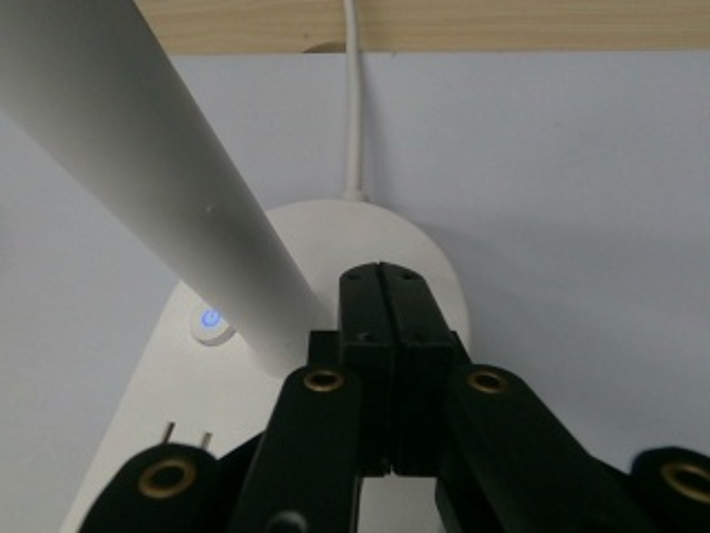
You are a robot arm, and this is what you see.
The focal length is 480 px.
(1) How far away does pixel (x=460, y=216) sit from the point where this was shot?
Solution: 181 mm
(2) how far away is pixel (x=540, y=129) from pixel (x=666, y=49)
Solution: 65 mm
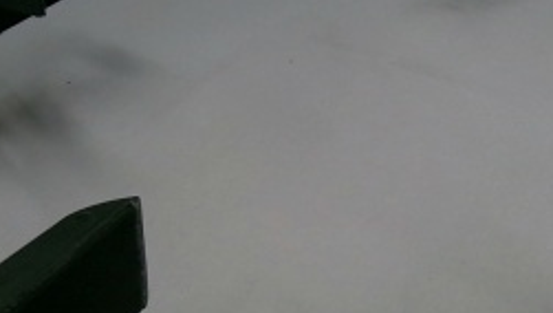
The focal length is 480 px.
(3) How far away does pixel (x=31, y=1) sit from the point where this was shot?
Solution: 322 mm
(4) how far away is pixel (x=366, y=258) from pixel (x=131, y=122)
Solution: 203 mm
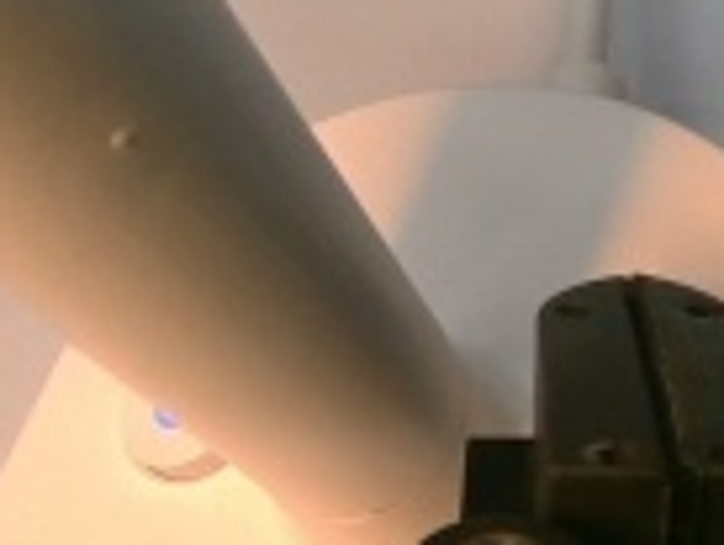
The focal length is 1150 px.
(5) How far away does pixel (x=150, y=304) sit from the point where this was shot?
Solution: 74 mm
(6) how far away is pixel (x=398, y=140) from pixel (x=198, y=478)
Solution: 46 mm
